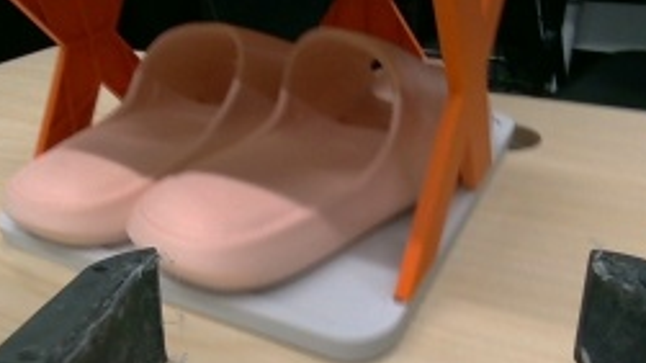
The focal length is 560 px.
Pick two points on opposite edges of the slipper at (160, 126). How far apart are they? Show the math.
Physical size: about 16.2 cm
Edge pixels: (45, 238), (256, 34)
Apparent size = sqrt((256 - 45)^2 + (238 - 34)^2) = 293 px
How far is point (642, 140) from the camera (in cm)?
38.1
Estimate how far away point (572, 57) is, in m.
1.826
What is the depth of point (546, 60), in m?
2.027
